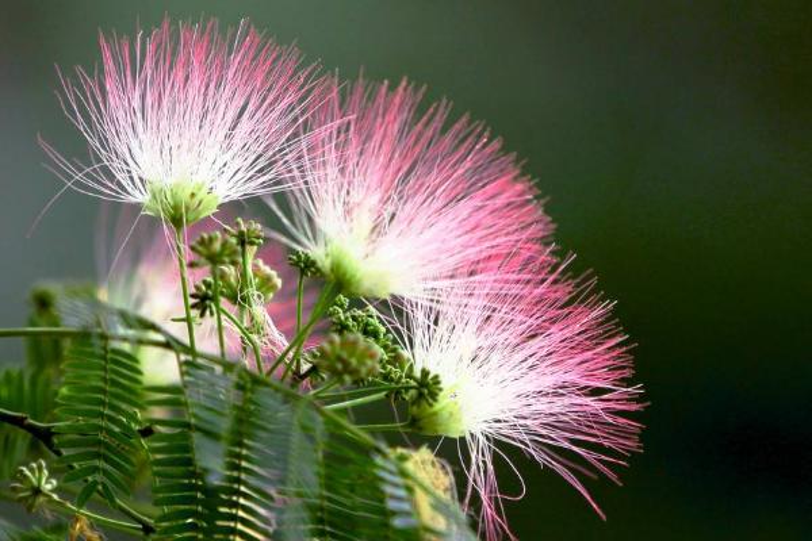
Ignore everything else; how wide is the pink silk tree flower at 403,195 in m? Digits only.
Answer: 0.046
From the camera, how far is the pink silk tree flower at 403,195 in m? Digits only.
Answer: 0.338
